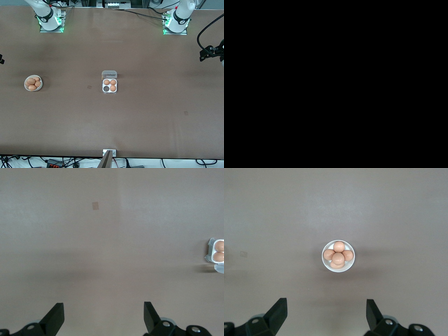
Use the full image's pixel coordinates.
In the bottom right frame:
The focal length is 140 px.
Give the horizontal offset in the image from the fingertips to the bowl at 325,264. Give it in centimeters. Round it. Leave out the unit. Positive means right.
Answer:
-3
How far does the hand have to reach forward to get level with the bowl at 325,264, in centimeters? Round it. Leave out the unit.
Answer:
34
